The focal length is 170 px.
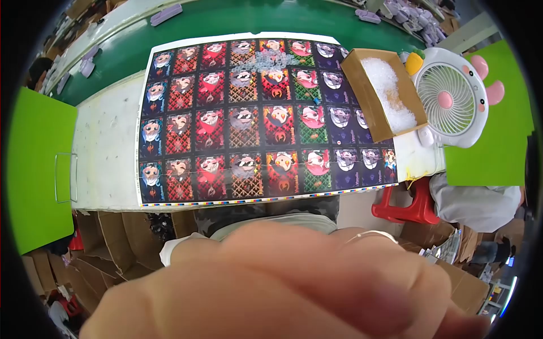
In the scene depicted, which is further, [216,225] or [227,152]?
[216,225]

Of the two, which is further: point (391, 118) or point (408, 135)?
point (408, 135)

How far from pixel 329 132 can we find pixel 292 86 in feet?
0.397

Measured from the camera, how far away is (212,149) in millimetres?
308

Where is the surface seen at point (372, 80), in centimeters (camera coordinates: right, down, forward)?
(22.1, -20.8, 30.3)

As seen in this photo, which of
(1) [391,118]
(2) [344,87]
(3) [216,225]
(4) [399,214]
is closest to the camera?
(1) [391,118]

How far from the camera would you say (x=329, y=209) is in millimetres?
461

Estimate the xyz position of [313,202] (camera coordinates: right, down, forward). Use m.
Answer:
(0.107, 0.078, 0.457)

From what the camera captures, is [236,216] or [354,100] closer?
[354,100]

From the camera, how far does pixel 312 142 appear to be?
32.3 cm

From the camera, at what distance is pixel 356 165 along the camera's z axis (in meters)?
0.331

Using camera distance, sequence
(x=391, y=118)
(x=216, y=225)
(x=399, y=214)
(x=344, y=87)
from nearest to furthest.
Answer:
(x=391, y=118) < (x=344, y=87) < (x=216, y=225) < (x=399, y=214)

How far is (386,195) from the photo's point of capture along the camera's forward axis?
973 mm

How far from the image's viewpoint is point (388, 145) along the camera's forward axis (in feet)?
1.121

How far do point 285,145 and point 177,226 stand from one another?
403 millimetres

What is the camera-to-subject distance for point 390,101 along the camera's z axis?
1.125ft

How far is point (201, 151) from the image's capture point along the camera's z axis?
0.304 meters

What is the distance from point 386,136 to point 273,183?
0.814ft

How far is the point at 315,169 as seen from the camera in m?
0.320

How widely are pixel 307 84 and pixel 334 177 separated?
0.657ft

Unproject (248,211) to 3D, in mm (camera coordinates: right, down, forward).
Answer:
(-66, 100, 450)

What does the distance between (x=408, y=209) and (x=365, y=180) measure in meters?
0.796

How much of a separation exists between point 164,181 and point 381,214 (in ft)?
4.105
